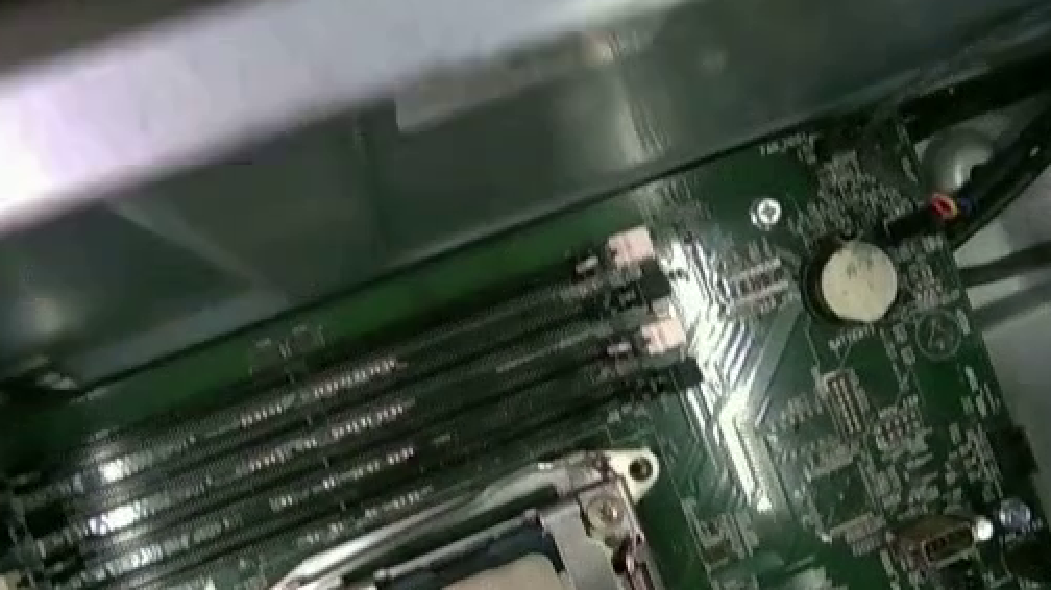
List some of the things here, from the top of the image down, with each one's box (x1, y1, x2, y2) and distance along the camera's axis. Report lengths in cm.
1. black memory slot: [33, 265, 669, 527]; 18.2 cm
2. black memory slot: [73, 323, 636, 538]; 18.7 cm
3. black memory slot: [44, 357, 642, 569]; 18.8 cm

